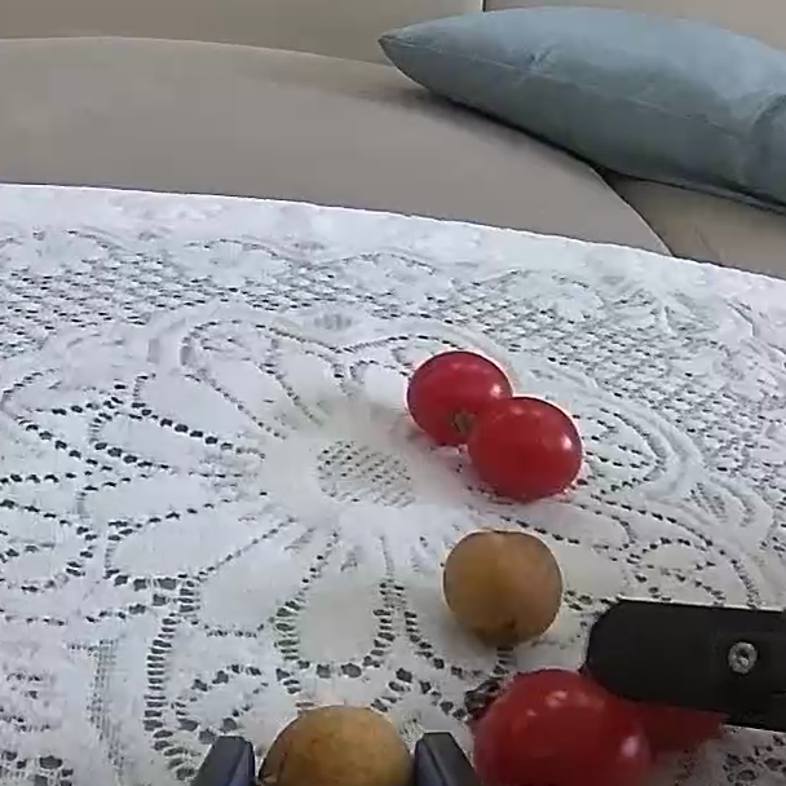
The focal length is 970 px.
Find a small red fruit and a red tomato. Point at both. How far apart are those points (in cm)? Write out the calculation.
Small red fruit: at (521, 444), depth ≈ 26.4 cm
Red tomato: at (557, 729), depth ≈ 16.7 cm
Gap across the image ≈ 6.0 cm
Depth gap = 26.4 - 16.7 = 9.7 cm
Distance = sqrt(gap across the image^2 + depth gap^2) = sqrt(6.0^2 + 9.7^2) = 11.4 cm
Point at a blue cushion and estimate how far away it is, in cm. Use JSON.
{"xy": [665, 100], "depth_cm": 67.7}
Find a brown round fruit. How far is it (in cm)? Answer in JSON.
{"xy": [335, 776], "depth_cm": 13.9}
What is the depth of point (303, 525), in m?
0.246
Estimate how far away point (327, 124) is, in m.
0.643
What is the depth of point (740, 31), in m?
1.148
